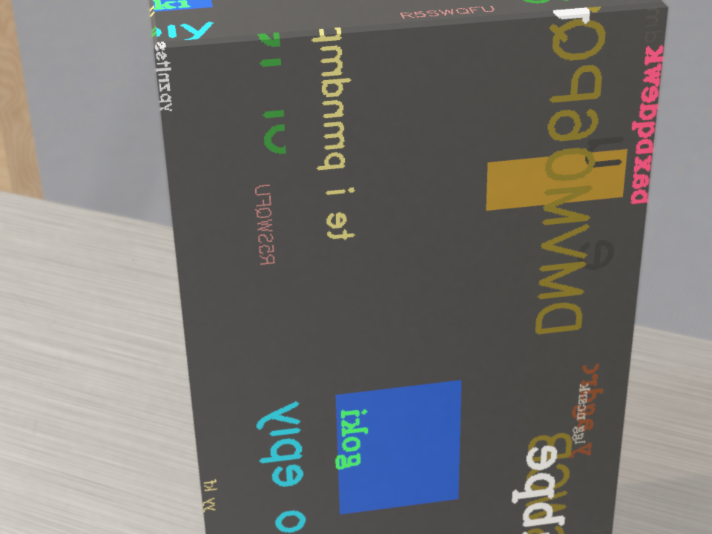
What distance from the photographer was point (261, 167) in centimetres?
23.4

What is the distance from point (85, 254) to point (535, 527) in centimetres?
26.1

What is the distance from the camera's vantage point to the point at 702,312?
2041mm

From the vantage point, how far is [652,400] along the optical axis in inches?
16.25

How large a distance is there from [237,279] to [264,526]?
0.062 meters

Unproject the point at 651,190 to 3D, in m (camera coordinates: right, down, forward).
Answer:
(0.546, -0.142, 2.398)

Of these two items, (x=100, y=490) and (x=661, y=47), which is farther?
(x=100, y=490)

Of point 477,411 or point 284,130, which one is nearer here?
point 284,130

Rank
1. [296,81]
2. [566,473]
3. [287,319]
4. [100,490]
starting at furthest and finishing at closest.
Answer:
[100,490] > [566,473] > [287,319] > [296,81]

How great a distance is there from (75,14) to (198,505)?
305.9cm

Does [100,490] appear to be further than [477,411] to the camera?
Yes

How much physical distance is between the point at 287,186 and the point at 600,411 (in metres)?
0.089

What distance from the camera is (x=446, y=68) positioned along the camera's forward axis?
23.1 centimetres

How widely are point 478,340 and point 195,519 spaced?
0.140m

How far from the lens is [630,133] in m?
0.244

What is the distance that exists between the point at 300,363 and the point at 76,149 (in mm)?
2418

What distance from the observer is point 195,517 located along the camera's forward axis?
0.370 m

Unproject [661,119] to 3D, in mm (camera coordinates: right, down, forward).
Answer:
(627, -304, 2665)

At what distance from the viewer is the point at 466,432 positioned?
0.898 feet

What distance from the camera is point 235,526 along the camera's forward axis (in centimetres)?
27.6

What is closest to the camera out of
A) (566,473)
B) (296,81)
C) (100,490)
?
(296,81)

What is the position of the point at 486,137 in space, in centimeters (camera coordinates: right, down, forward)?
(2.4, -2.4, 23.9)

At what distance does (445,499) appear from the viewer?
0.282 meters
